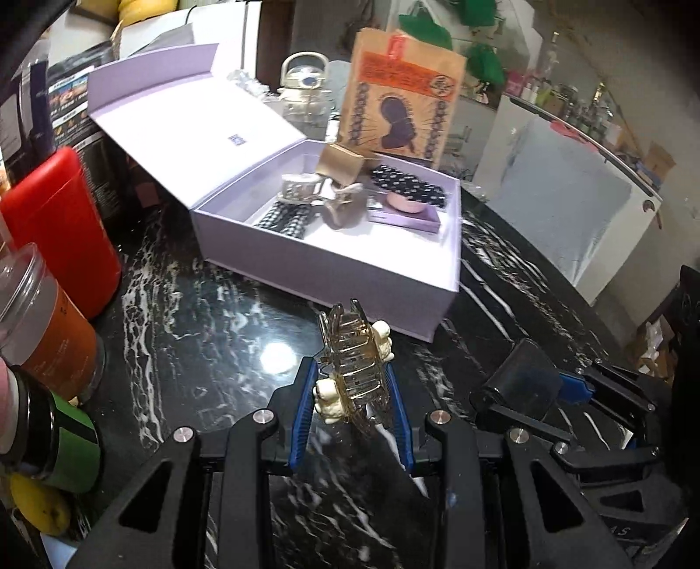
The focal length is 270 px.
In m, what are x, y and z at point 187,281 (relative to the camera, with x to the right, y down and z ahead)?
(-0.152, -0.014, 0.219)

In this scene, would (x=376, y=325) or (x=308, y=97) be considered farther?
(x=308, y=97)

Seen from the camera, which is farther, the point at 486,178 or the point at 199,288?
the point at 486,178

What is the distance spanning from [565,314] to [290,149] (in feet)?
1.354

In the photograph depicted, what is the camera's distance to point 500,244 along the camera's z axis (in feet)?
1.077

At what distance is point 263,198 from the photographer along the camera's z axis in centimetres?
29.6

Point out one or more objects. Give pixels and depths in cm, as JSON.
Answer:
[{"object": "black marbled desk", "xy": [184, 333], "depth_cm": 18.6}, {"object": "checked bow", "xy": [285, 219], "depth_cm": 26.2}, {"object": "open lilac box", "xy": [333, 267], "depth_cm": 18.9}, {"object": "pink compact", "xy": [405, 201], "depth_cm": 28.6}]

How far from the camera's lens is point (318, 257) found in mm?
187

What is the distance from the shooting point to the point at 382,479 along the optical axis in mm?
139

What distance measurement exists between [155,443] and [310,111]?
1.687 feet

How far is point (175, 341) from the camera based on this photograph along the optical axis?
0.590 ft

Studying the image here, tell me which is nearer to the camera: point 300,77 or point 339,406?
point 339,406

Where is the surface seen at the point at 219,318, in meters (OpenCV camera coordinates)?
(-0.105, 0.018, 0.200)

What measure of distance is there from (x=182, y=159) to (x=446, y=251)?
0.281 metres

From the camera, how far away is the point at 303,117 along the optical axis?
0.397 meters

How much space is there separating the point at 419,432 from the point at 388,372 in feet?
0.120

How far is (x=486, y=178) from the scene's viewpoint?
1520 millimetres

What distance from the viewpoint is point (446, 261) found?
0.232 meters
